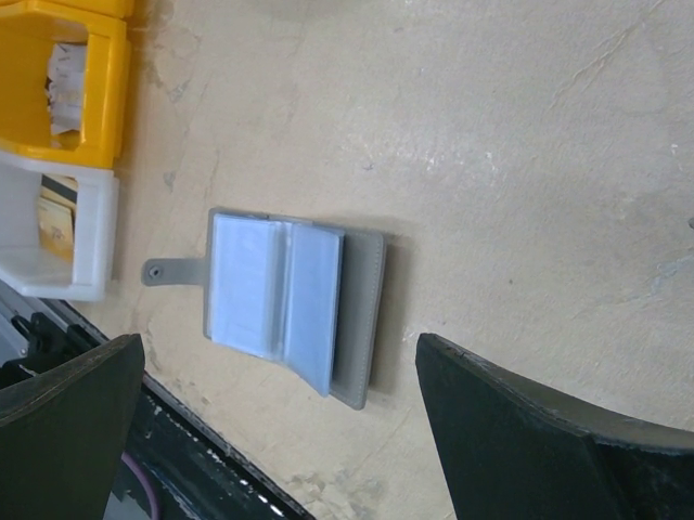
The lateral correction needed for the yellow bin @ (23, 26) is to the left.
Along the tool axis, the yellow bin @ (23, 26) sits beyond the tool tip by thirty-seven centimetres.
